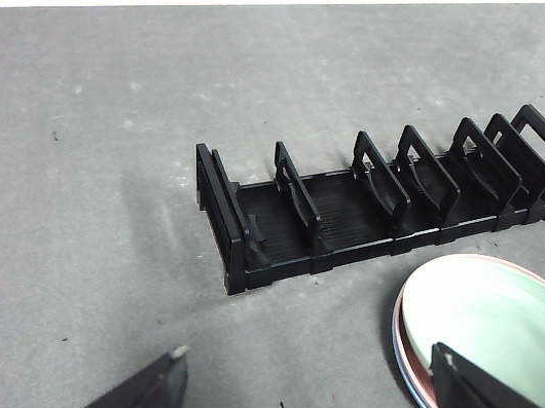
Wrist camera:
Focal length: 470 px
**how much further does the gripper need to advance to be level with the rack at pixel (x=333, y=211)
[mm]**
~375 millimetres.

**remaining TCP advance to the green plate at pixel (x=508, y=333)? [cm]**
~28.6 centimetres.

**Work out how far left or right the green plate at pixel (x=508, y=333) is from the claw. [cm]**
Right 18.9 centimetres.

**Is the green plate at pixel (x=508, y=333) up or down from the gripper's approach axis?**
Down.

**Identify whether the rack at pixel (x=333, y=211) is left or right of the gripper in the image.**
Right.

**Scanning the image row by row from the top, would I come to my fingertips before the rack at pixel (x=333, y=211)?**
No.

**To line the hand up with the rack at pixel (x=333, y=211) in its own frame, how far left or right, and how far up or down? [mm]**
Right 24 millimetres; down 67 millimetres.

